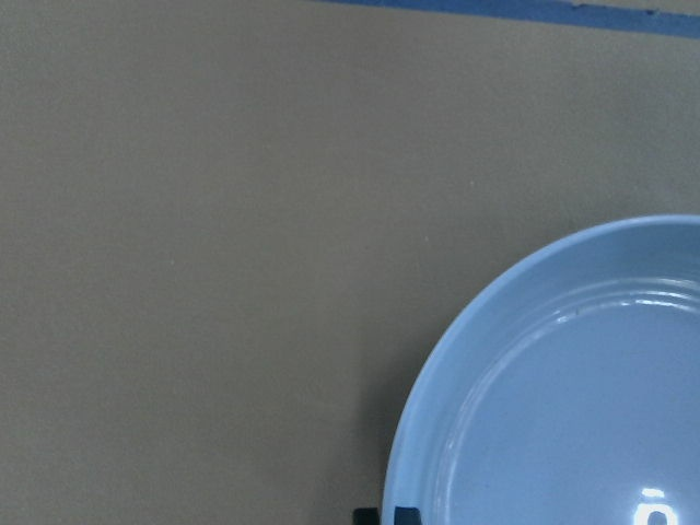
camera range to the surface at x=189, y=372: 16.5 cm
the surface at x=23, y=242 z distance from camera: 16.4 cm
the surface at x=23, y=242 distance from the surface at x=217, y=401: 8.1 cm
depth to the surface at x=508, y=16: 19.1 cm
the surface at x=217, y=401 camera distance: 16.5 cm
the surface at x=458, y=386 depth value: 16.7 cm
depth to the surface at x=152, y=349: 16.5 cm
